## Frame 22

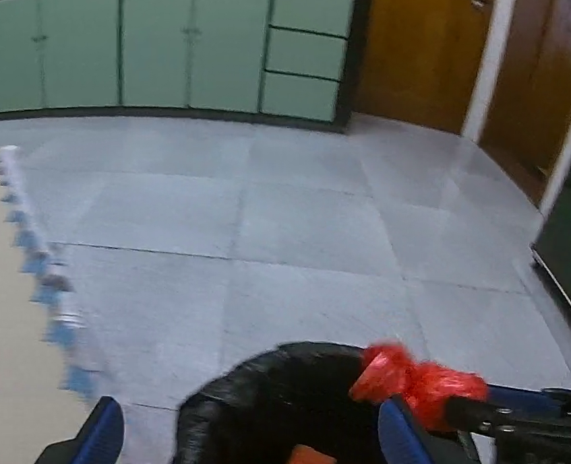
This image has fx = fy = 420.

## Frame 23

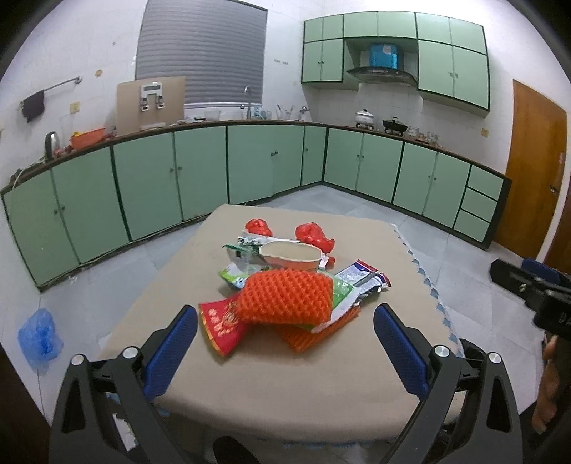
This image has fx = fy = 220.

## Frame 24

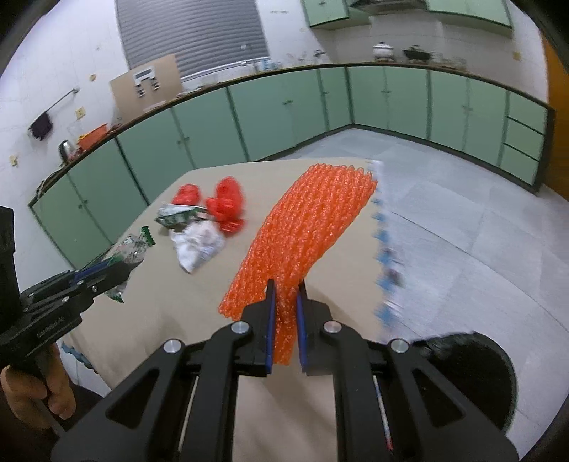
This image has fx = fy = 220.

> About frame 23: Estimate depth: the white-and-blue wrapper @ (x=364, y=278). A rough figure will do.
approx. 360 mm
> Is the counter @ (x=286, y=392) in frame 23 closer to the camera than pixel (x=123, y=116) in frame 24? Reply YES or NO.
YES
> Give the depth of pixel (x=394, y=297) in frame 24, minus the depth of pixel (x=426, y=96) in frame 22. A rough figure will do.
-2261 mm
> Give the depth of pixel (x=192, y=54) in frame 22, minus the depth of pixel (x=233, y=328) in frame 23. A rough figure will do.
1562 mm
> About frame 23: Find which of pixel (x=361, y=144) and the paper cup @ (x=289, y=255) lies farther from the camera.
pixel (x=361, y=144)
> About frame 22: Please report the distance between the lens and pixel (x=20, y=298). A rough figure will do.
approx. 222 mm
